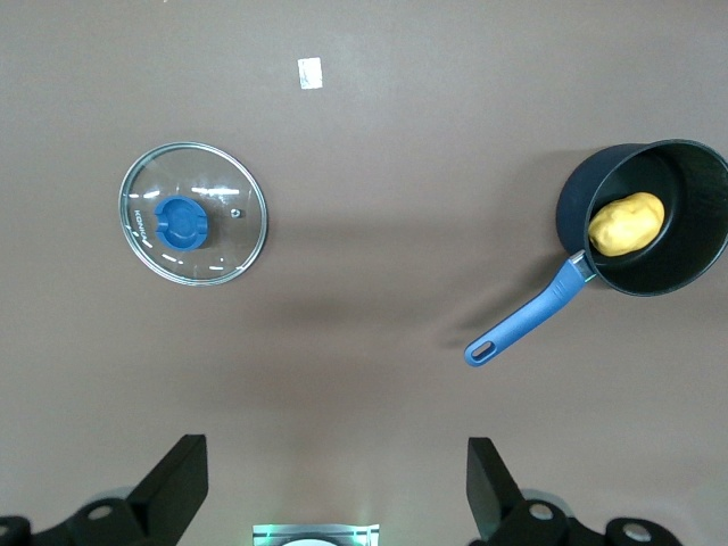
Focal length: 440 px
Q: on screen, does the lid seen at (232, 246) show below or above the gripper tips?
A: Above.
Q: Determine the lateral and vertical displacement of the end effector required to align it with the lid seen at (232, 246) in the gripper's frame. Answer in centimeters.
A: Left 15.4 cm / up 6.8 cm.
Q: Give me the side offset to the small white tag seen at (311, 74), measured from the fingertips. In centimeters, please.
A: Left 5.2 cm.
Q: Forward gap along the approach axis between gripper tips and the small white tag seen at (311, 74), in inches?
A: Around 13.5 in.
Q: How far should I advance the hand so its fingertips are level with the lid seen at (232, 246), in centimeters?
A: Around 37.6 cm.
